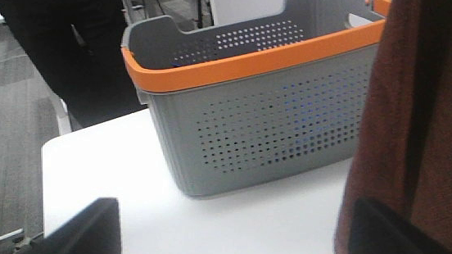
Prompt: Moving forward 28 inches along where it's aimed, does the hand stay short of the grey basket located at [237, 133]? Write 1 for yes and 0 for no.
Response: 0

